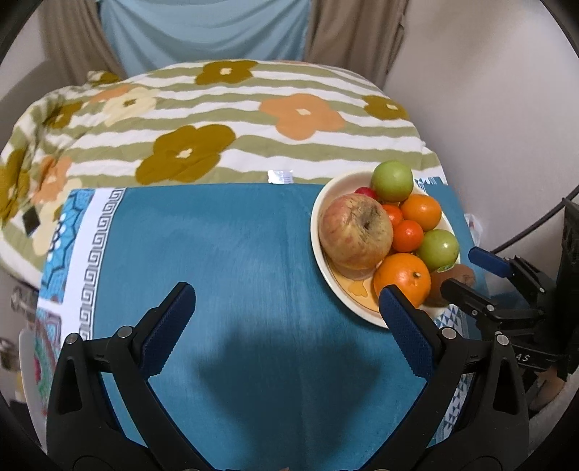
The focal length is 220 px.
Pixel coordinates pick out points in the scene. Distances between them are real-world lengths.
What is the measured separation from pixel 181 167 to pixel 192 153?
0.055 m

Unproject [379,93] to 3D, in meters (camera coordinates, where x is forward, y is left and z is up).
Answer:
(0.900, -0.453, 0.634)

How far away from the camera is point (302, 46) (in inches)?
41.77

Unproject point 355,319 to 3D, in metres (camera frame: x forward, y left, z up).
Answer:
(0.206, -0.070, -0.099)

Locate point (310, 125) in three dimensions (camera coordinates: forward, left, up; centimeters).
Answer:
(66.6, -7.3, 30.8)

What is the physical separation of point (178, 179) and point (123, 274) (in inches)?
13.79

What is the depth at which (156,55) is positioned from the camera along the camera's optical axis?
921 mm

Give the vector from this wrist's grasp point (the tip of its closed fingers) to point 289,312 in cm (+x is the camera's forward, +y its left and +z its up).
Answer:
(7.4, -0.2, -5.3)

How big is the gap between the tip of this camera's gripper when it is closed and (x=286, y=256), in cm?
10.5

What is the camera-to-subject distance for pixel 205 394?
0.497 feet

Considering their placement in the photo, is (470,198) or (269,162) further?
(470,198)

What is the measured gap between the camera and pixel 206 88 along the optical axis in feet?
2.448

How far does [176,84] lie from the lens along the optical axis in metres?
0.751

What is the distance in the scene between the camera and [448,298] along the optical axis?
0.136m

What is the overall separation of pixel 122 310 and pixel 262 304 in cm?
15.7

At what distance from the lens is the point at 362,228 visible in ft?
0.597

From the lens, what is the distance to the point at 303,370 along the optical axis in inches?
6.91

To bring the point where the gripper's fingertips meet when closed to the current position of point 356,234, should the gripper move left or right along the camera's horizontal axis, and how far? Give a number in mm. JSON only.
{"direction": "right", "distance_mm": 57}

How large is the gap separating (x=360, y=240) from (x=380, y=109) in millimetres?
828

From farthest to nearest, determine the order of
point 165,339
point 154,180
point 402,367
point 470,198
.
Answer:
point 470,198 → point 154,180 → point 402,367 → point 165,339

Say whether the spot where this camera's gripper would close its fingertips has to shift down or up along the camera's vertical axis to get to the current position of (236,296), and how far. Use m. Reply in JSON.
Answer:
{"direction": "down", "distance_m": 0.038}

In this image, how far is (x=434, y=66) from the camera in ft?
2.222

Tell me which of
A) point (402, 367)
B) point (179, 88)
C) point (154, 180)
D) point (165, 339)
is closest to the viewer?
point (165, 339)

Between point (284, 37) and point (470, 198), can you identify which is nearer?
point (470, 198)

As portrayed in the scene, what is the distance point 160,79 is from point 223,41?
51.9 cm

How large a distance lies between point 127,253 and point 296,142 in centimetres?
53.6
